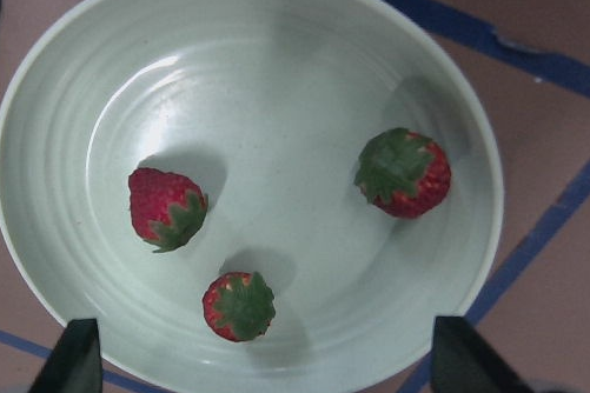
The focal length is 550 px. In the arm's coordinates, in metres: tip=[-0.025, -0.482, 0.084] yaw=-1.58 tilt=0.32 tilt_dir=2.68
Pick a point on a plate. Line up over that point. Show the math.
Plate: pixel (245, 77)
Spot straight below the gripper: (283, 197)
Error right in the image: about -0.015 m
Error up in the image: about 0.051 m
Image right, in the arm's axes = (cos(yaw), sin(yaw)) = (cos(-1.58), sin(-1.58)) = (-0.009, -1.000)
Image up, in the arm's axes = (-sin(yaw), cos(yaw)) = (1.000, -0.009)
Move = error right * image right + error up * image up = -0.015 * (-0.009, -1.000) + 0.051 * (1.000, -0.009) = (0.051, 0.015) m
Goal = tip + move = (-0.025, -0.482) + (0.051, 0.015) = (0.026, -0.467) m
Distance to move = sqrt(0.051^2 + 0.015^2) = 0.053 m
Lined up before moving (within 0.02 m)? 0.053 >= 0.02, so no
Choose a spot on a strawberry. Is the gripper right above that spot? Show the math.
Strawberry: pixel (402, 177)
Spot straight below the gripper: (283, 197)
Error right in the image: about 0.041 m
Error up in the image: about 0.025 m
Image right, in the arm's axes = (cos(yaw), sin(yaw)) = (cos(-1.58), sin(-1.58)) = (-0.009, -1.000)
Image up, in the arm's axes = (-sin(yaw), cos(yaw)) = (1.000, -0.009)
Move = error right * image right + error up * image up = 0.041 * (-0.009, -1.000) + 0.025 * (1.000, -0.009) = (0.025, -0.041) m
Goal = tip + move = (-0.025, -0.482) + (0.025, -0.041) = (0.000, -0.523) m
Distance to move = sqrt(0.025^2 + (-0.041)^2) = 0.048 m
Lined up (within 0.02 m)? 0.048 >= 0.02, so no
